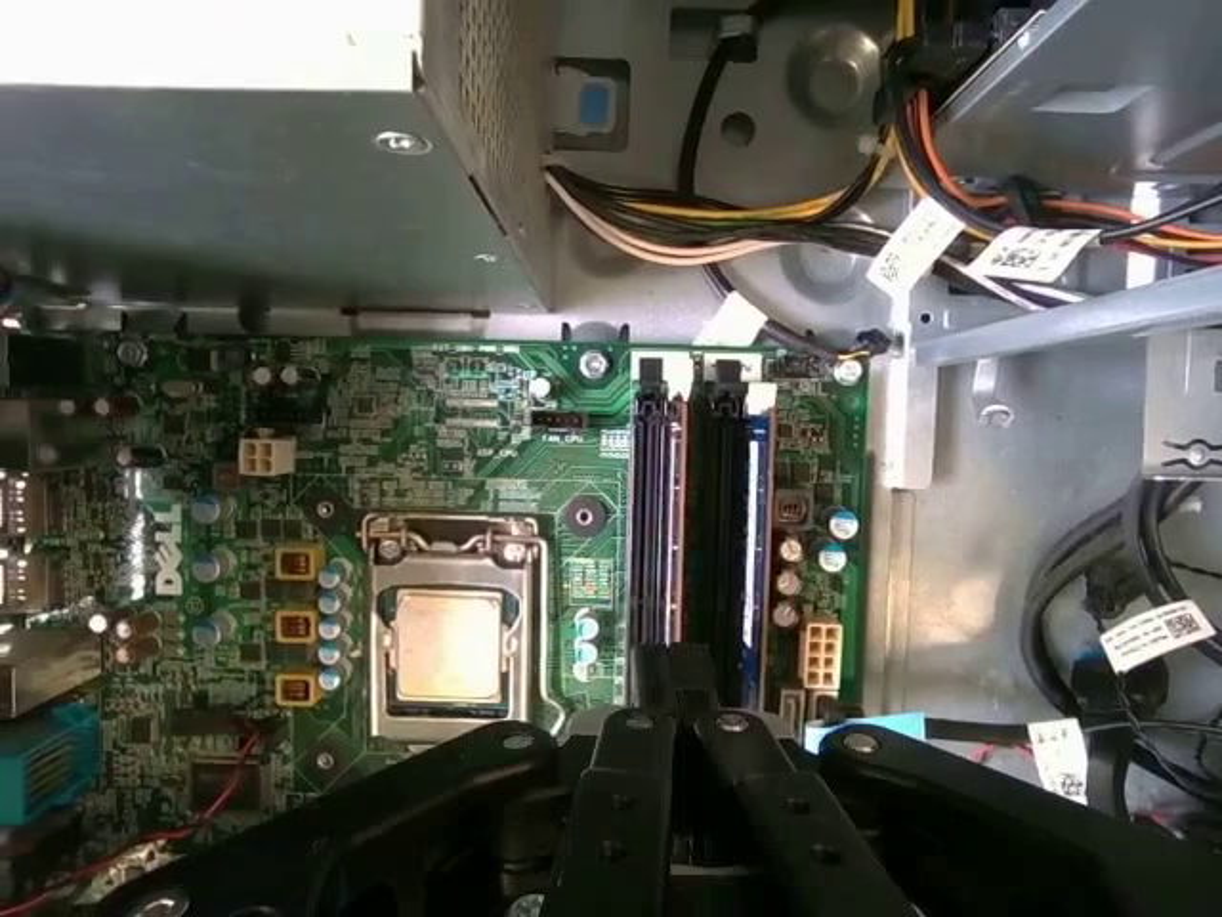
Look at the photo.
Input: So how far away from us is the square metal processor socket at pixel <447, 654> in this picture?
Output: 0.215 m
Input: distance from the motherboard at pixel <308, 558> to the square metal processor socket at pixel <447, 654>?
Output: 0.048 m
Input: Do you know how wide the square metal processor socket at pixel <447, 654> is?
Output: 0.031 m
